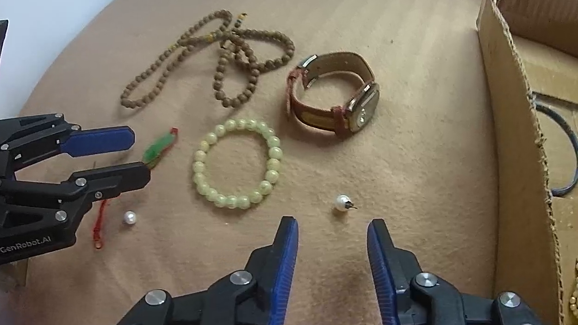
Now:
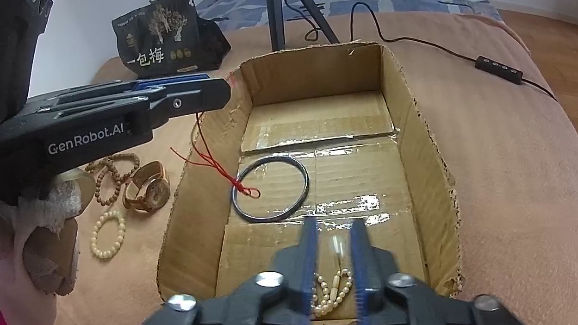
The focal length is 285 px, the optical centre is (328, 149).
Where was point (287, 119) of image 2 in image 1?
[532, 59]
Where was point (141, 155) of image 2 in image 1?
[296, 39]
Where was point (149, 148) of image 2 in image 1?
[309, 31]
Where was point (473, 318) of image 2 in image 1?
on the gripper
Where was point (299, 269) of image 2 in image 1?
on the gripper
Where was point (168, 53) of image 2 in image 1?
out of view
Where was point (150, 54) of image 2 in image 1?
out of view
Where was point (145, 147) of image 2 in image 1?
[299, 28]
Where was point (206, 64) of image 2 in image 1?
out of view
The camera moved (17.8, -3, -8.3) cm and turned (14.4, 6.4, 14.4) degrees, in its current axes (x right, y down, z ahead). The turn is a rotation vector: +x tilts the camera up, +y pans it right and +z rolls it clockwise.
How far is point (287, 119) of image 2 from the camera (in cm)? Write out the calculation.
Match in image 1: (532, 59)
Lens distortion: too large to triangulate
Estimated depth ≈ 30.7 cm
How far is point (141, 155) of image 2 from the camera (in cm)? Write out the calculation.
Match in image 1: (296, 39)
Lens distortion: too large to triangulate
Estimated depth ≈ 31.8 cm
